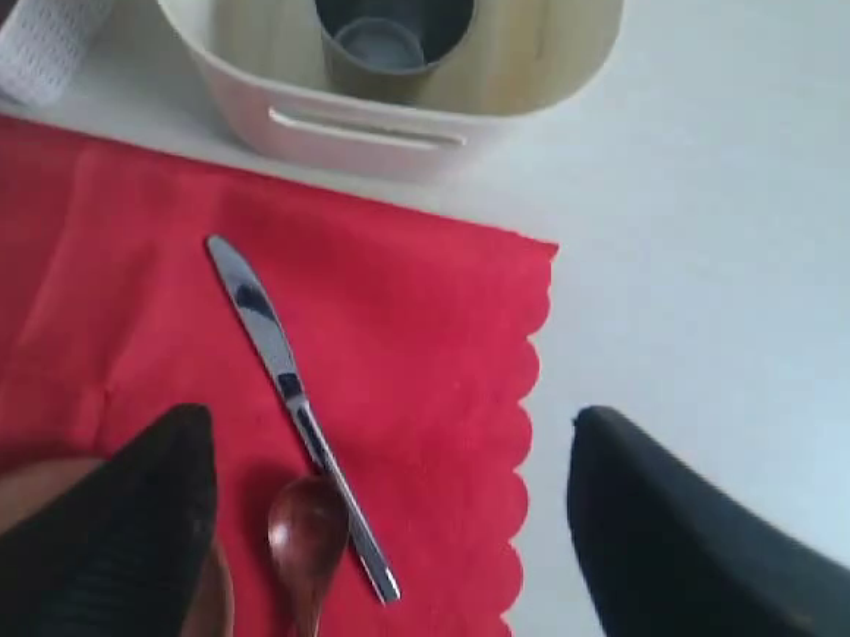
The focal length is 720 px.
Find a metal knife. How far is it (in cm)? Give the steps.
Location: (244, 289)
Edges: (217, 235), (398, 597)
Apparent size = sqrt((398 - 217)^2 + (597 - 235)^2) = 405 px
True size: about 20.4 cm
Depth = focal length * true size / apparent size = 720 * 20.4 / 405 = 36.3 cm
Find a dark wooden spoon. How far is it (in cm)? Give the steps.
Location: (309, 520)
Edges: (273, 557), (340, 557)
Apparent size = 340 - 273 = 67 px
True size: about 3.3 cm
Depth = focal length * true size / apparent size = 720 * 3.3 / 67 = 35.5 cm
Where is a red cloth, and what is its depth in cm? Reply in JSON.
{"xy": [78, 318], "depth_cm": 36.4}
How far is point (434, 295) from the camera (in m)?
0.382
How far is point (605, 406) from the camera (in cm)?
39.1
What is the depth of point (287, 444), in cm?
36.8
